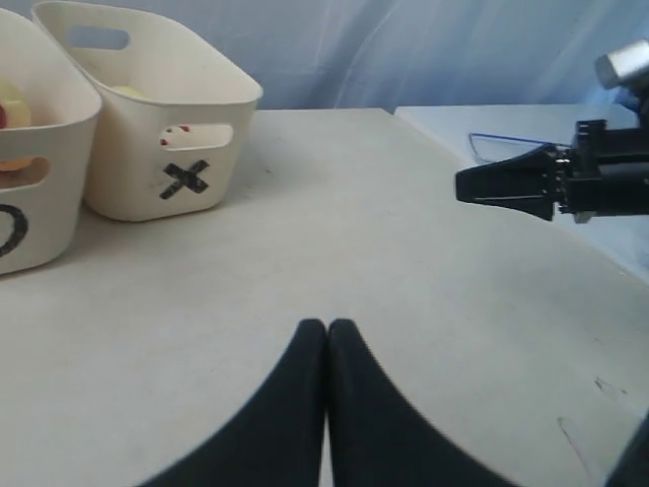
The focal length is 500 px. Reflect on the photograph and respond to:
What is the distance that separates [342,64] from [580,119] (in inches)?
34.58

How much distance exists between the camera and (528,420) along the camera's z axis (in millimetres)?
470

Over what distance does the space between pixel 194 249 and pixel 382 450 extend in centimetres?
47.0

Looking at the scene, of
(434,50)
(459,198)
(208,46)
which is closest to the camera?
(459,198)

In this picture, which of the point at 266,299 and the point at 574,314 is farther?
the point at 574,314

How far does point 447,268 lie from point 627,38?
1.704m

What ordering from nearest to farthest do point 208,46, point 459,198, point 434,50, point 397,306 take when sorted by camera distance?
point 459,198, point 397,306, point 208,46, point 434,50

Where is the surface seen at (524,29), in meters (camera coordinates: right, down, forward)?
(0.561, -0.530, 1.400)

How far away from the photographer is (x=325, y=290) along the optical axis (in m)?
0.527

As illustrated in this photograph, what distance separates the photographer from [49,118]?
0.466m

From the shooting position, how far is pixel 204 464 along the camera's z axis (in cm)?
6.3

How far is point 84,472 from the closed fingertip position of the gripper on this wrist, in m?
0.277

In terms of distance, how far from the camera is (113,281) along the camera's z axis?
0.447m

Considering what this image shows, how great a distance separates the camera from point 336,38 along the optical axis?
100.9 cm

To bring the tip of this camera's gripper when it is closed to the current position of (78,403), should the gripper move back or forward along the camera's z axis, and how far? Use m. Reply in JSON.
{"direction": "forward", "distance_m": 0.229}

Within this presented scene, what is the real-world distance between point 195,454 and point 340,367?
0.111 ft

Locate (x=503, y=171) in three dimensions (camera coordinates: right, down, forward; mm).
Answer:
(139, -37, 386)

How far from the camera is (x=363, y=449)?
0.220ft

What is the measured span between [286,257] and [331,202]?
0.502 feet

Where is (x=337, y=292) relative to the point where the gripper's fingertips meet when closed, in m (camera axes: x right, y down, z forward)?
(0.014, 0.045, 0.412)

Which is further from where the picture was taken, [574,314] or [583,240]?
[583,240]

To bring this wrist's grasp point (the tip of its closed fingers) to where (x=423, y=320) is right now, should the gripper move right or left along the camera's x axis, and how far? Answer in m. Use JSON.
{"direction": "right", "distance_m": 0.107}

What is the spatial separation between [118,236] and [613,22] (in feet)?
5.976

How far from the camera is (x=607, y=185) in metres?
0.365

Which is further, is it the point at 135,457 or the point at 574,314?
the point at 574,314

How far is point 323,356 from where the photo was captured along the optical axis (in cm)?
9.7

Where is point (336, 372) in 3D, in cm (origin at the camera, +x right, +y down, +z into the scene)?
(0.2, 2.8, 9.3)
